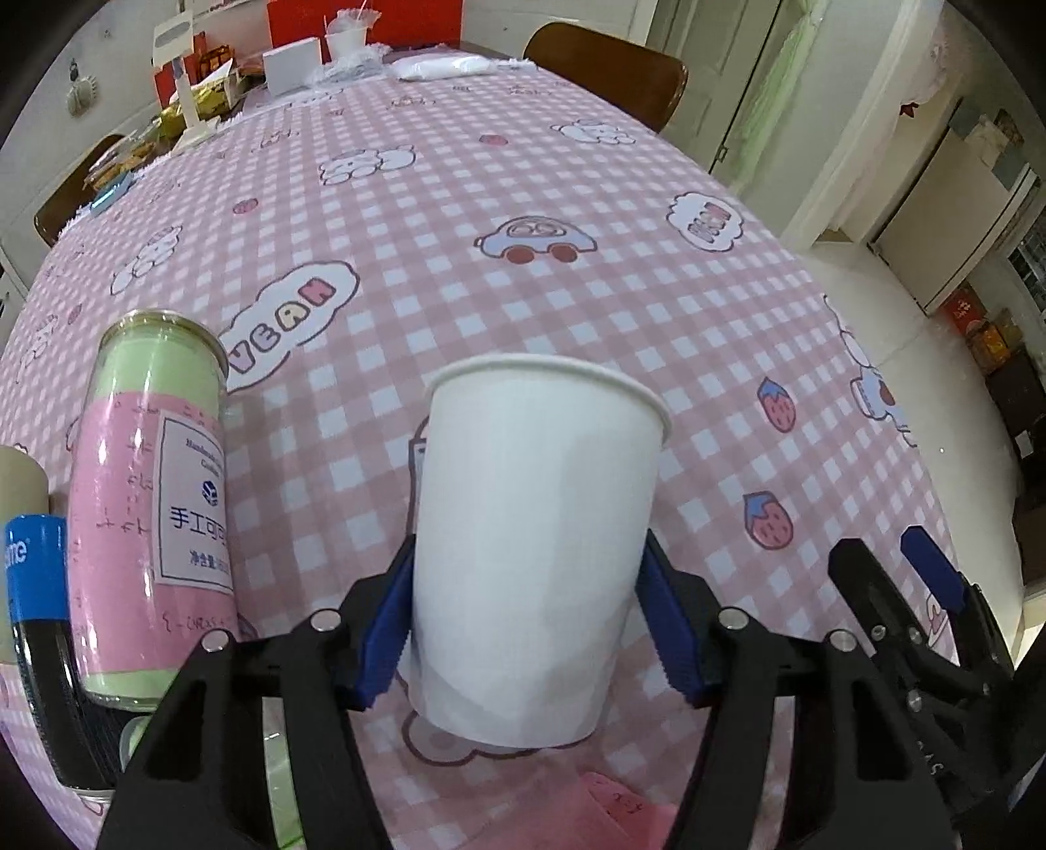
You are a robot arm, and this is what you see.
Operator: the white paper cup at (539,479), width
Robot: 52 mm.
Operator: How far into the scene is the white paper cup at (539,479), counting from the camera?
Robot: 80 mm.
